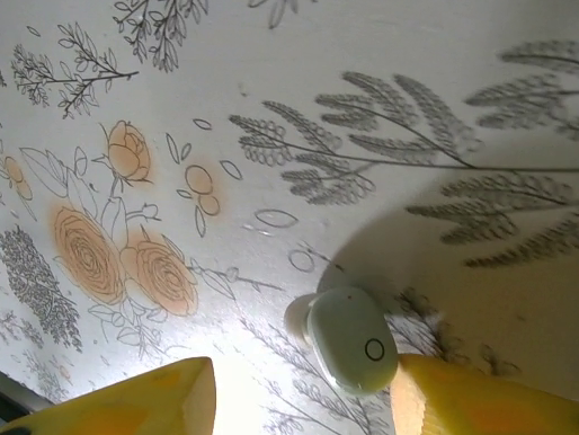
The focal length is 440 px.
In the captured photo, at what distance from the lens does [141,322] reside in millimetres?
156

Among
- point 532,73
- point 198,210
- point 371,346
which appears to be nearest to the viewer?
point 532,73

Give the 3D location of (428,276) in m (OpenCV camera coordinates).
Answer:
(0.026, 0.011, 0.083)

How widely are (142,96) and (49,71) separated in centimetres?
4.0

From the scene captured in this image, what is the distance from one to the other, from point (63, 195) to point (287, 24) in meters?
0.109

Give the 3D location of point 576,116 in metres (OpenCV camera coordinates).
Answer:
(0.040, -0.014, 0.059)

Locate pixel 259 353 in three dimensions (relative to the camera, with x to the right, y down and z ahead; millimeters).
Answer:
(-8, 38, 124)

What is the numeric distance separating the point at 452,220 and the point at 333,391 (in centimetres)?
6.0

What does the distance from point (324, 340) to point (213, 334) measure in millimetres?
56

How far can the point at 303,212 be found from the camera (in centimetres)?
9.4

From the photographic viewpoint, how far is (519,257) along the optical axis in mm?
72

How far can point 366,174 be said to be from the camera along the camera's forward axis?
0.081 meters

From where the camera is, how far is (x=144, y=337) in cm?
15.9

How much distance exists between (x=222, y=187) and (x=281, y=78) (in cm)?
3.2

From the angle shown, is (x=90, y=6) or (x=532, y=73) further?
(x=90, y=6)

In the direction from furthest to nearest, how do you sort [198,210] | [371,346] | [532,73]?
[198,210], [371,346], [532,73]

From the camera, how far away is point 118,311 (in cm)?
16.3

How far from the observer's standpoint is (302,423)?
4.95 inches

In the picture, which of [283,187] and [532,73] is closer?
[532,73]

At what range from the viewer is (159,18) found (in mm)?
94

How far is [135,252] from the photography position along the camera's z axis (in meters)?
0.139

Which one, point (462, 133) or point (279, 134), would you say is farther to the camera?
point (279, 134)

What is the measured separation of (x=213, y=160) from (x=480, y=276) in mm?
62
